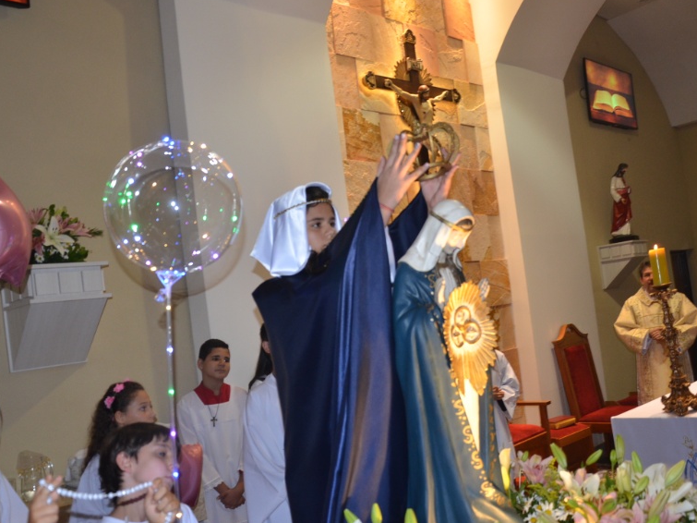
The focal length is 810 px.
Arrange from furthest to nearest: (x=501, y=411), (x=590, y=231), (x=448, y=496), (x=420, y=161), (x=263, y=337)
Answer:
(x=590, y=231) → (x=420, y=161) → (x=501, y=411) → (x=263, y=337) → (x=448, y=496)

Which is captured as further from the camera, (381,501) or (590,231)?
(590,231)

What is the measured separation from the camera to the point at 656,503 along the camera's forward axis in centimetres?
225

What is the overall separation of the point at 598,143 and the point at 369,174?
15.1 feet

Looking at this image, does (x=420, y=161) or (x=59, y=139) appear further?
(x=420, y=161)

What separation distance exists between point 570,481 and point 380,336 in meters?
0.76

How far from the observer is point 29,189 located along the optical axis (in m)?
4.56

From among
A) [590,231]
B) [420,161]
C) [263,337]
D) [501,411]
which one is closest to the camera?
[263,337]

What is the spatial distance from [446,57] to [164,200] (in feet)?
16.8

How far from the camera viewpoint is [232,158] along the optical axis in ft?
17.1

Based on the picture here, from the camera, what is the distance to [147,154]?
2.97 meters

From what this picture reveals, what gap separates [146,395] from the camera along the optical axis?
3.81 m

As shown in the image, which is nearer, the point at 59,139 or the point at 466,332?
the point at 466,332

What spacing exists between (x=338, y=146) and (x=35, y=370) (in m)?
2.64

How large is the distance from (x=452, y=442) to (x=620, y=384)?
7.63 meters

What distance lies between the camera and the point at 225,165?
321 cm

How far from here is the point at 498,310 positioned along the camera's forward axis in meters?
7.66

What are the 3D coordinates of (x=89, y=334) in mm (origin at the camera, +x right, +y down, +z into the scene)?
(-1420, 402, 4478)

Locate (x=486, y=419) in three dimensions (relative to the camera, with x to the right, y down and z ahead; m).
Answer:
(0.39, 0.45, 2.30)

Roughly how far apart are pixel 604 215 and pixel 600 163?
0.71 m

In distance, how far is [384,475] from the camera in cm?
225

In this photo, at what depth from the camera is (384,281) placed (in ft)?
7.70

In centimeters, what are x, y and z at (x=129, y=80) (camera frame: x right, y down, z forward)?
(-137, -113, 512)
